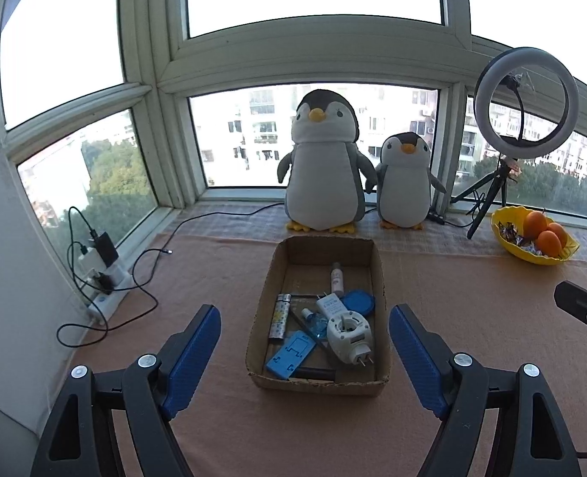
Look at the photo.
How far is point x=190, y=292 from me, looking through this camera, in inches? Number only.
18

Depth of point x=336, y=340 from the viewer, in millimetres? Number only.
309

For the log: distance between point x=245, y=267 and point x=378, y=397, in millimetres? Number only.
342

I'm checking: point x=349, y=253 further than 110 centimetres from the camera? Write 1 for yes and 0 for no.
0

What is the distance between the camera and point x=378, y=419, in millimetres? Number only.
260

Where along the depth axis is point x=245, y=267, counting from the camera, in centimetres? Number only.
51

